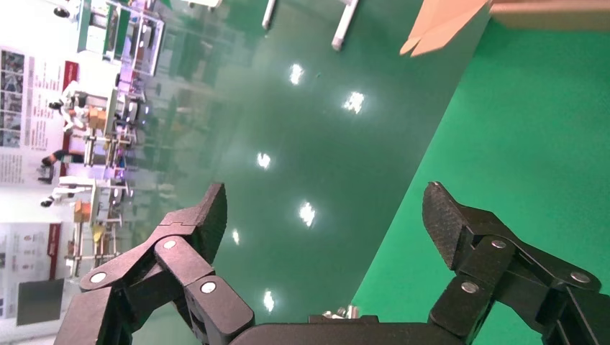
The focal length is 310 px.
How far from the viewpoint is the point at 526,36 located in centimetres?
30.7

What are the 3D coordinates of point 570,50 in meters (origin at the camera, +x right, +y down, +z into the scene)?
(0.238, -0.113, 0.279)

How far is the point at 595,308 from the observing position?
81 mm

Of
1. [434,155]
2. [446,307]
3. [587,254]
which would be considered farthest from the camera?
[434,155]

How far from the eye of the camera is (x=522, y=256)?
0.342ft

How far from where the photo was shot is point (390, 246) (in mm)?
419

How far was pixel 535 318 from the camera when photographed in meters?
0.10

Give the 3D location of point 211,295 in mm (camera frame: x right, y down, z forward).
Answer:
(-26, 33, 85)

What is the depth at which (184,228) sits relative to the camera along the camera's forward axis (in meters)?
0.12

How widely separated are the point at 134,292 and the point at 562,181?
339 mm

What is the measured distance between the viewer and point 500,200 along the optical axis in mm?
318

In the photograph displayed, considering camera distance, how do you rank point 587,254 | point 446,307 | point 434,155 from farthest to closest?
point 434,155
point 587,254
point 446,307

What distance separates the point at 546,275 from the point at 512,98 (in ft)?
0.92

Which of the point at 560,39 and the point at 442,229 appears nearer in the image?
the point at 442,229

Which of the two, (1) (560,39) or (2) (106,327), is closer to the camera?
(2) (106,327)

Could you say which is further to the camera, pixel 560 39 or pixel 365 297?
pixel 365 297

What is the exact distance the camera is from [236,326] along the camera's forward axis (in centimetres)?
7.5

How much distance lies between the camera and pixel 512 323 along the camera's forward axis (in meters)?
0.31

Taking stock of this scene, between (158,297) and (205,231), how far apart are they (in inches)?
1.18

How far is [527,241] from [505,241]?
0.24 meters

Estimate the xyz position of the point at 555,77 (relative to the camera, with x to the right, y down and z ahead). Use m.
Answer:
(0.231, -0.092, 0.287)

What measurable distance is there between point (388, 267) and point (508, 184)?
0.605 ft

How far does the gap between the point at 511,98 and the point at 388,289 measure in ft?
0.89
